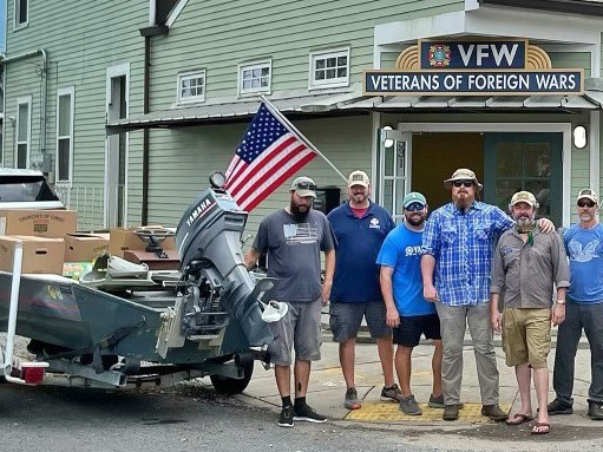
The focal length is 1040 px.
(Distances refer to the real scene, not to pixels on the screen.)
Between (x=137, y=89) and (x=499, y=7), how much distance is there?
9051 millimetres

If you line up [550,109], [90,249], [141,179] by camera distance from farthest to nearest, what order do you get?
[141,179]
[550,109]
[90,249]

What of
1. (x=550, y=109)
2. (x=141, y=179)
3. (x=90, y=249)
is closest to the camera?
(x=90, y=249)

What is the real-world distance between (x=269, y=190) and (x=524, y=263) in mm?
4466

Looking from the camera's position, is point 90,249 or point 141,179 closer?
point 90,249

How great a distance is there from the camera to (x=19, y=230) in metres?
10.2

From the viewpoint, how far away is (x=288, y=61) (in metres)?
15.7

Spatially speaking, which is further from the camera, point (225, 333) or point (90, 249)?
point (90, 249)

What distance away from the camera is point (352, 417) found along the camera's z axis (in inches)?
334

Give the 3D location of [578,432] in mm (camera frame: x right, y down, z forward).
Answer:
(2127, 1585, 7916)

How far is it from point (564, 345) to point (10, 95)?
1984 cm

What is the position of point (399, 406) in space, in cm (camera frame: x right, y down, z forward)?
(82, 152, 874)

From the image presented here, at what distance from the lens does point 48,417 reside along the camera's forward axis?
27.5ft

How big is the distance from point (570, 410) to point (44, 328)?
14.1 feet

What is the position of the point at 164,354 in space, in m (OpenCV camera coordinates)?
(-1.00, 0.94, 7.63)

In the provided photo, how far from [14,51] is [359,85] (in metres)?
13.7

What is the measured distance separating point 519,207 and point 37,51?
59.7 ft

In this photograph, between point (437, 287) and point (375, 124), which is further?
point (375, 124)

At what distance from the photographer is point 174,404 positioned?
354 inches

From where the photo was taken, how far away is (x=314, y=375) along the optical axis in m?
10.2

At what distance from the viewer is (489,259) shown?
8264mm

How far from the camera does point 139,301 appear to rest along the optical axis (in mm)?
7928

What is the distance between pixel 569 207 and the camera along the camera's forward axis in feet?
42.8
